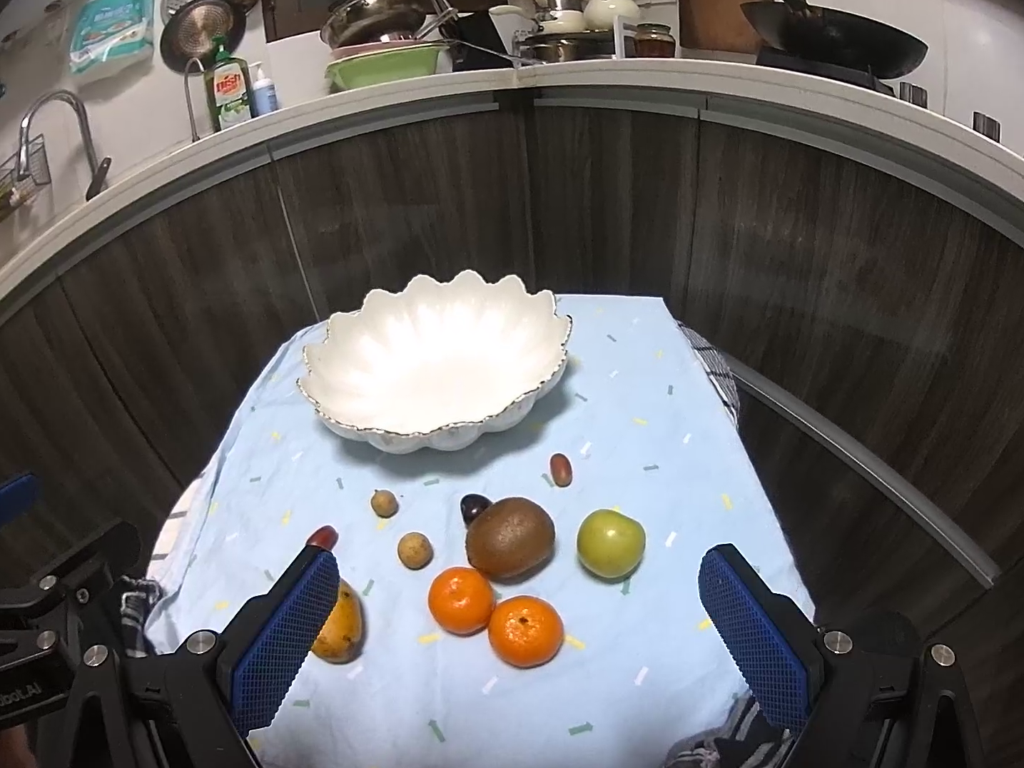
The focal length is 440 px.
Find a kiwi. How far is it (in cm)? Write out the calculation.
Location: (509, 538)
Opposite edges: (471, 564), (546, 514)
Size in pixels = sqrt((546 - 471)^2 + (564 - 514)^2) = 90 px
Real size ≈ 6.2 cm
Distance from the camera = focal length * real size / size in pixels = 440 * 6.2 / 90 = 30.3 cm
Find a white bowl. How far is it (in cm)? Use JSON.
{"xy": [434, 364], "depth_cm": 50.3}
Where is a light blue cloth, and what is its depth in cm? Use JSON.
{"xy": [426, 721], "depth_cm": 22.5}
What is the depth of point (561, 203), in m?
0.706
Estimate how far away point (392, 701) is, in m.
0.235
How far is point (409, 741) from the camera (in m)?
0.214
